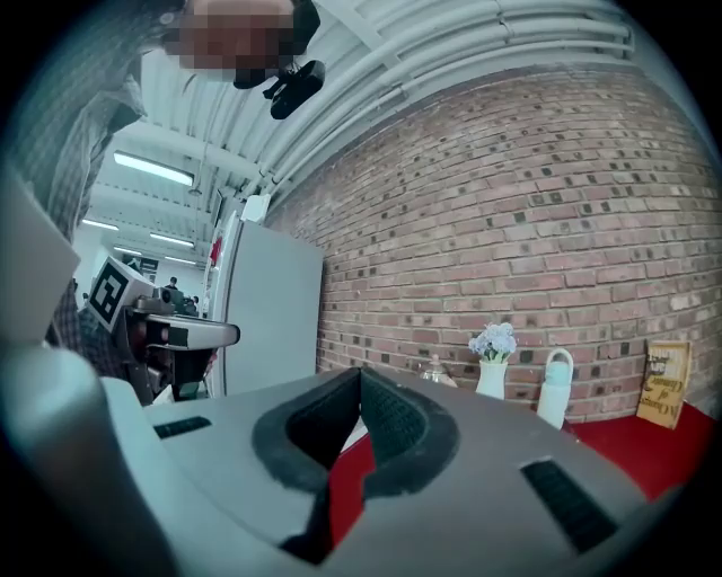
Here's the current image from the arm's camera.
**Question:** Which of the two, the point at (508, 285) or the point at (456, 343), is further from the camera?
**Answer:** the point at (456, 343)

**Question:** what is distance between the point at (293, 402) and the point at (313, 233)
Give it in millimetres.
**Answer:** 1357 mm

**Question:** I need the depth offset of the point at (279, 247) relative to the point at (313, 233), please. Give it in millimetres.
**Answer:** -484 mm

